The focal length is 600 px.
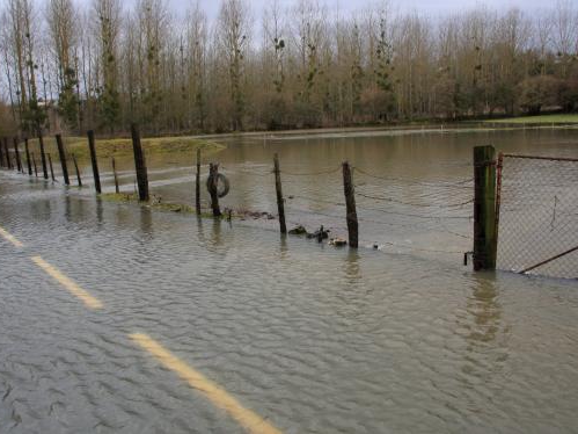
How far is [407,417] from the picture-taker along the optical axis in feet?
14.5

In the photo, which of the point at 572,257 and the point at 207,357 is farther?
the point at 572,257

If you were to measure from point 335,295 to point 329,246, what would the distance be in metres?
3.50

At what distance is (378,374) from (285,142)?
57710 millimetres

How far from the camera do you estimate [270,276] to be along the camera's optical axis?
8.86 m

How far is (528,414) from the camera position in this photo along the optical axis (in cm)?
445

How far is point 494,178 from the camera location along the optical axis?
8.66 metres

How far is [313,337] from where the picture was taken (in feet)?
20.1

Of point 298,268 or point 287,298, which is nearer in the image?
point 287,298

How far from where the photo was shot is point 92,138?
22.4 m

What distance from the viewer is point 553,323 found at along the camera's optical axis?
21.6 feet

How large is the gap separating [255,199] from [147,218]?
542cm

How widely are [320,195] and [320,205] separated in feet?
7.35

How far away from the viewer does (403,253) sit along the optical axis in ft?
35.3

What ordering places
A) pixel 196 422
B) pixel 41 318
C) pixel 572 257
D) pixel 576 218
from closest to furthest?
pixel 196 422
pixel 41 318
pixel 572 257
pixel 576 218

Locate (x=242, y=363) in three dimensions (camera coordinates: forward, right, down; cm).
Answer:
(543, -42, 132)

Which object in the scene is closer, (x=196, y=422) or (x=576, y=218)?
(x=196, y=422)

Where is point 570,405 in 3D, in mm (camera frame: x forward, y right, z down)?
(4593, 2130, 1425)

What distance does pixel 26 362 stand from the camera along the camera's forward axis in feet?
18.1

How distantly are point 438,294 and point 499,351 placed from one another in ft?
6.78

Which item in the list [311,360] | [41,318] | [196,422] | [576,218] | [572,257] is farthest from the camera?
[576,218]

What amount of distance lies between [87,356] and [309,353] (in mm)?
2082

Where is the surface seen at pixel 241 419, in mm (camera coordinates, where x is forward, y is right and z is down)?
(4344, -342, 1455)
